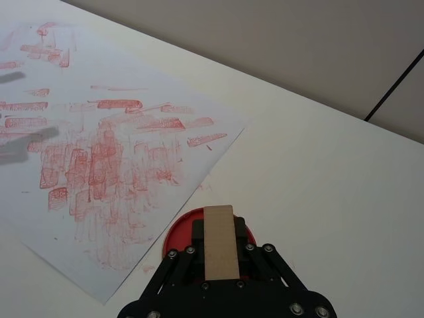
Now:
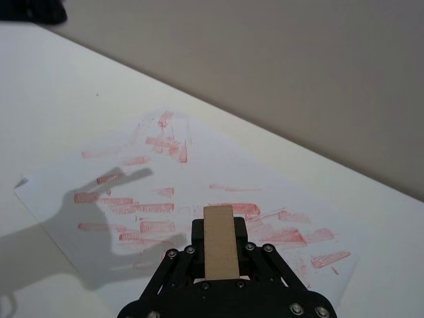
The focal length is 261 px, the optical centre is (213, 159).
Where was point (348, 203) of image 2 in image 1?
[233, 96]
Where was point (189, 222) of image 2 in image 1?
[63, 116]
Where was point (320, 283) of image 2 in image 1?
[194, 158]
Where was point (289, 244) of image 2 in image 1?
[168, 129]
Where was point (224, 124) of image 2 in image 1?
[115, 34]
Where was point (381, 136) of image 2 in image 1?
[262, 32]
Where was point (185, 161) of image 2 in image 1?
[67, 66]
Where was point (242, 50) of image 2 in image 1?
out of view
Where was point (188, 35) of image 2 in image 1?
out of view
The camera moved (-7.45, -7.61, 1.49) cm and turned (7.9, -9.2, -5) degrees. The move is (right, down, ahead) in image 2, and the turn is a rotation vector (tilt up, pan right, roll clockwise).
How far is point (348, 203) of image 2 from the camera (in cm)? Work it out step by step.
Same point in image 1: (233, 96)
Lens distortion: small
With the camera's turn undone = (233, 96) rotated by (-7.9, 9.2, 5) degrees = (279, 136)
Disparity in x = 279 - 348 = -69 px
Pixels from centre = 279 - 213 = 66 px
Depth = (focal length · move right - pixels from centre · move ahead) / disparity = (261 · (-7.45) - 66 · 1.49) / (-69) = (-1944.45 - 98.34) / (-69) = -2042.79 / (-69) = 29.6 cm
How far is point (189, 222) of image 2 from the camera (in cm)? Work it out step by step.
Same point in image 1: (63, 116)
Lens distortion: small
With the camera's turn undone = (63, 116) rotated by (-7.9, 9.2, 5) degrees = (119, 144)
Disparity in y = 144 - 222 = -78 px
Pixels from centre = 144 - 159 = -15 px
Depth = (focal length · move down - pixels from centre · move ahead) / disparity = (261 · (-7.61) - (-15) · 1.49) / (-78) = (-1986.21 - (-22.35)) / (-78) = -1963.86 / (-78) = 25.2 cm
